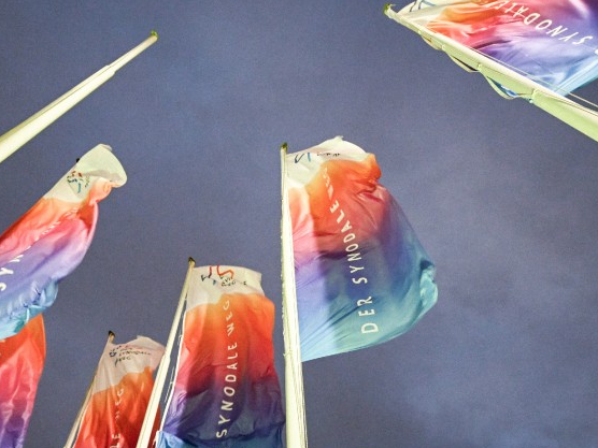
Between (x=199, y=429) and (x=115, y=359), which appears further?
(x=115, y=359)

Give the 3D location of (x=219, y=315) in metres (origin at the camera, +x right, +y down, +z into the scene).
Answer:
(-1.74, 2.00, 12.82)

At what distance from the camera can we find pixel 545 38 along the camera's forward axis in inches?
399

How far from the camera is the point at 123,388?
14.5m

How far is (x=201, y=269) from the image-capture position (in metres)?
14.2

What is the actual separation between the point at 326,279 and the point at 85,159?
519cm

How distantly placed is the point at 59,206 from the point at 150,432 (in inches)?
238

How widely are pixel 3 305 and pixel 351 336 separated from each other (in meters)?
5.44

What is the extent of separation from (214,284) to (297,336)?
4080 mm

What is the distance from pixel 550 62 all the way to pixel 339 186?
14.4 ft

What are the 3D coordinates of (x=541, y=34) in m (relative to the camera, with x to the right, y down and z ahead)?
(4.04, -3.17, 10.18)

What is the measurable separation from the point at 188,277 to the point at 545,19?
30.9ft

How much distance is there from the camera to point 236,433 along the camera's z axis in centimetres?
1076

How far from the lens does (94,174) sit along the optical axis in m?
11.0

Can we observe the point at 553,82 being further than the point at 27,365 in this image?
No

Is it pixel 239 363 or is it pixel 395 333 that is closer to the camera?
pixel 395 333

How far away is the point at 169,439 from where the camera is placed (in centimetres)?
1076

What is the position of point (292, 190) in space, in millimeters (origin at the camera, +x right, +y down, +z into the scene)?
(-171, -714, 12757)

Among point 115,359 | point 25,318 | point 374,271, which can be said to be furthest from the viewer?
point 115,359

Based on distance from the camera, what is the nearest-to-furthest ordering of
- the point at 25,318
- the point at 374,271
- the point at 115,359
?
the point at 25,318
the point at 374,271
the point at 115,359

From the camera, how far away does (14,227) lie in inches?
375

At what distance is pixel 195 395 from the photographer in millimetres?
11362

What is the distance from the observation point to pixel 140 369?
14834 millimetres
